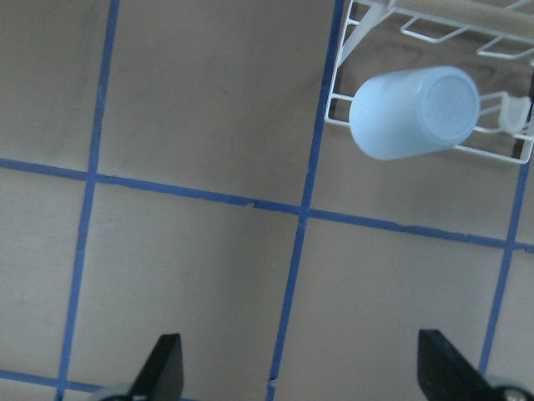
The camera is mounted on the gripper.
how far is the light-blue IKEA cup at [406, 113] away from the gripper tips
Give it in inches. 7.4
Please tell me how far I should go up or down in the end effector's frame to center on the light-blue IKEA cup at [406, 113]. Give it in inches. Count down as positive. -4.2
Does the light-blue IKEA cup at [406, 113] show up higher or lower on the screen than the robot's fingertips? higher
